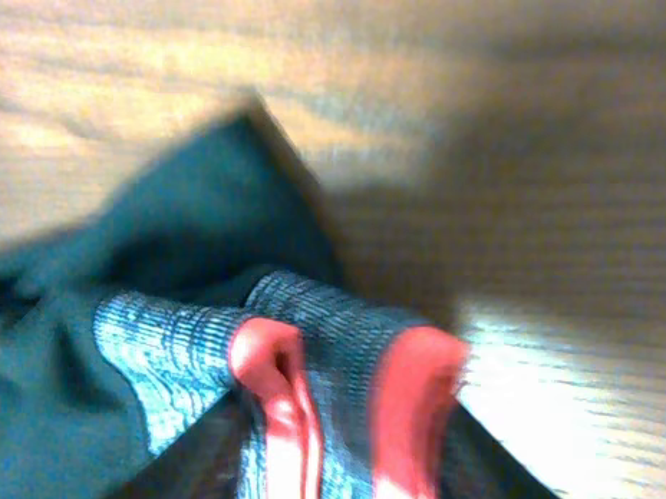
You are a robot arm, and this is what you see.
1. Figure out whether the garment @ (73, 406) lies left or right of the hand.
left
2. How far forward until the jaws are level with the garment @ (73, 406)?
4.0 centimeters
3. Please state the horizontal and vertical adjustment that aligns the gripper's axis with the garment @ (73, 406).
8.3 centimeters left, 3.2 centimeters down
